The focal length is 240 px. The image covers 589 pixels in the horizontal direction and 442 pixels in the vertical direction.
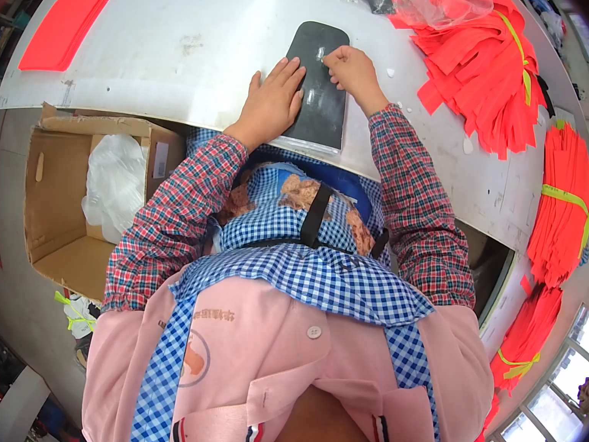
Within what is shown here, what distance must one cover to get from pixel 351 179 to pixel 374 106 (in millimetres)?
212

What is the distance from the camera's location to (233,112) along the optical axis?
38.5 centimetres

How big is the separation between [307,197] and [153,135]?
10.73 inches

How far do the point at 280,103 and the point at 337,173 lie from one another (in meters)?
0.220

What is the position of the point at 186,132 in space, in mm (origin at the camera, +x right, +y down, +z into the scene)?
(-232, -192, 443)

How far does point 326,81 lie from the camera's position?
35.7 cm

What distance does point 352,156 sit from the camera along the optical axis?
1.408 feet

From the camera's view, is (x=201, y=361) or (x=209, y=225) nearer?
(x=201, y=361)

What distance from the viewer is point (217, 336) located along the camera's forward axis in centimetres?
14.3

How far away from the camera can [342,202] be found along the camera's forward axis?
45.0 centimetres

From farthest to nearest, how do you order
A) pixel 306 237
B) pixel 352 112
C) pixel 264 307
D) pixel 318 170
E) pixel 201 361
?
pixel 318 170, pixel 352 112, pixel 306 237, pixel 264 307, pixel 201 361

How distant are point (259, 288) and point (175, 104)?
1.258 feet

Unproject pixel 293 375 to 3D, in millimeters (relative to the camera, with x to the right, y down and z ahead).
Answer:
(0, 97, 125)

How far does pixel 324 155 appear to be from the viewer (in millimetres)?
416

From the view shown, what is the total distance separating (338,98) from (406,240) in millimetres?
261

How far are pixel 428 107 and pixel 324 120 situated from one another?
0.273 metres

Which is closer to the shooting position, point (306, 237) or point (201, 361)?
point (201, 361)

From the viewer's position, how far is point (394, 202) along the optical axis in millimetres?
307

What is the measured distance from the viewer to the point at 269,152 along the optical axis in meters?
0.526

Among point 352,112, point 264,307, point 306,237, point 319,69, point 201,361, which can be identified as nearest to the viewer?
point 201,361

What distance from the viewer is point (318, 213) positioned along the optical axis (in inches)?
13.77

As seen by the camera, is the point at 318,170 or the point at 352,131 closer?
the point at 352,131

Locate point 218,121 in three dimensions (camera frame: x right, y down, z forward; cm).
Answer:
(-13.7, -18.1, 38.4)
